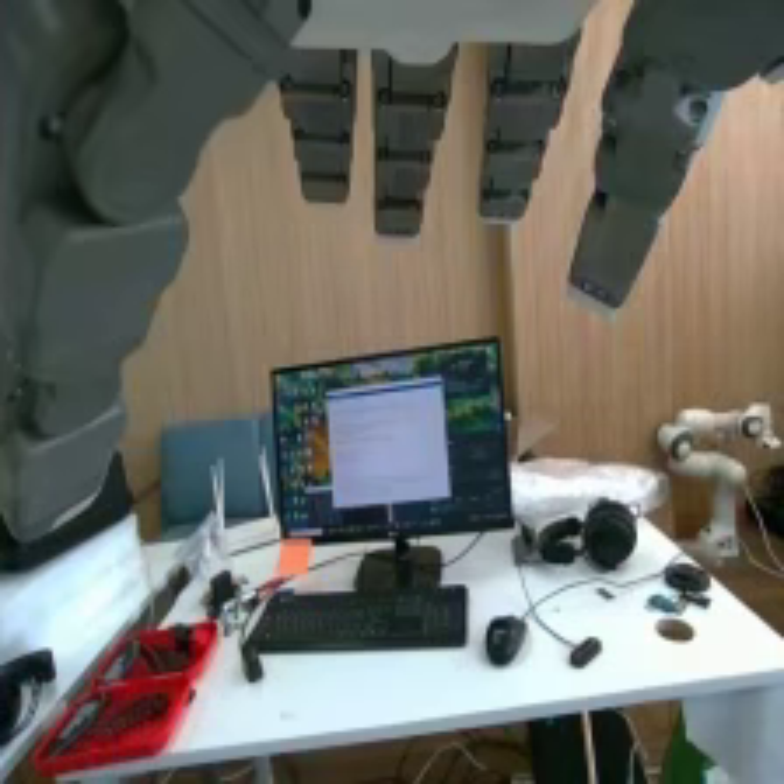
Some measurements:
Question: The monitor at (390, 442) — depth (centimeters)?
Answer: I'd estimate 110 centimeters.

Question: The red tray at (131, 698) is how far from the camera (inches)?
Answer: It's about 34 inches away.

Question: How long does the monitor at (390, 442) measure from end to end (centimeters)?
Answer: It comes to about 53 centimeters.

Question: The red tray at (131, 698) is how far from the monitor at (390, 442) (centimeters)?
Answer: Somewhere around 62 centimeters.

